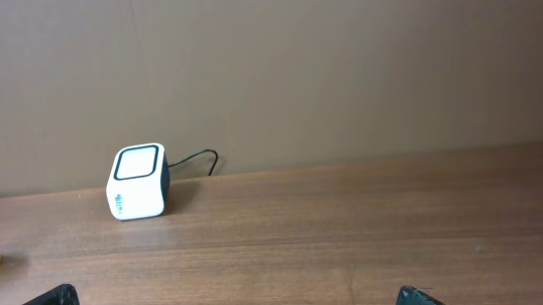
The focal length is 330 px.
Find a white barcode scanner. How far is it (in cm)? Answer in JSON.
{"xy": [140, 177], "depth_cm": 52.3}
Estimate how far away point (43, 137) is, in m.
0.66
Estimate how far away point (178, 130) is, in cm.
62.9
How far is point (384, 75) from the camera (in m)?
0.55
